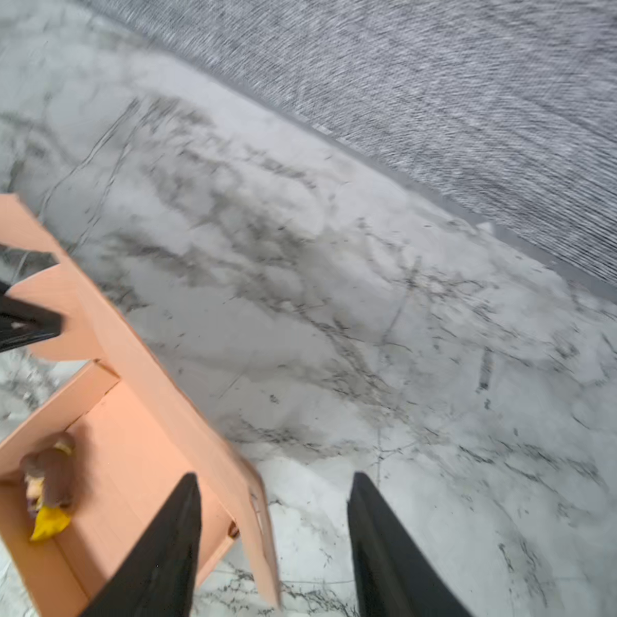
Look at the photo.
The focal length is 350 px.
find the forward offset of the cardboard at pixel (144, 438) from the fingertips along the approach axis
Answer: Around 141 millimeters to go.
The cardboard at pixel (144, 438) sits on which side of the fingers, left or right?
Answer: Left, that's it.
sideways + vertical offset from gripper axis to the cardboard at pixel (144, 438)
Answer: Go 110 millimeters to the left and 132 millimeters down.
